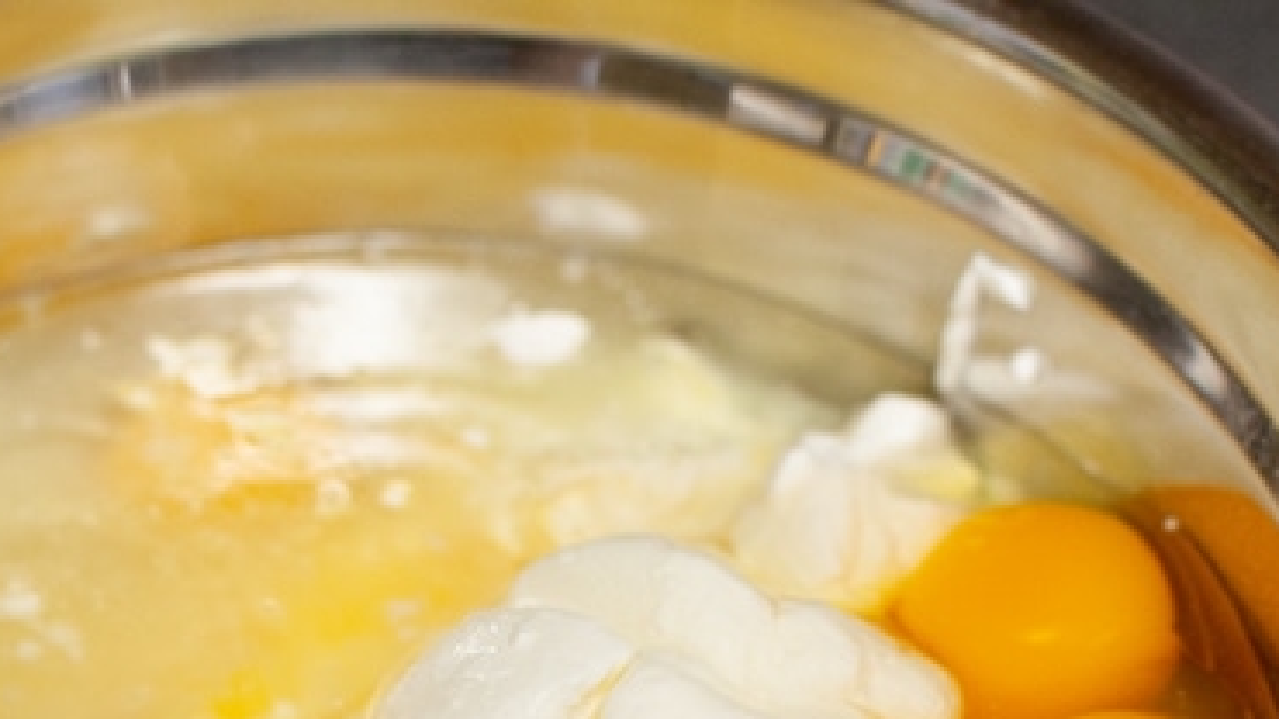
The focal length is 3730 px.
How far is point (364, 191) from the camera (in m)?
0.602
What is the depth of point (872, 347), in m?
0.591
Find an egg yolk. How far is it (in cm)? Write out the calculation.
Pixel: (1045, 613)
Endpoints: (900, 599), (1177, 630)
Size in pixels = √((1177 - 900)² + (630 - 599)²) = 279 px
Actual size ≈ 4.0 cm
Distance = focal length · actual size / size in pixels = 3730 · 4.0 / 279 = 53.5 cm
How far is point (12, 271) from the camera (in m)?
0.595
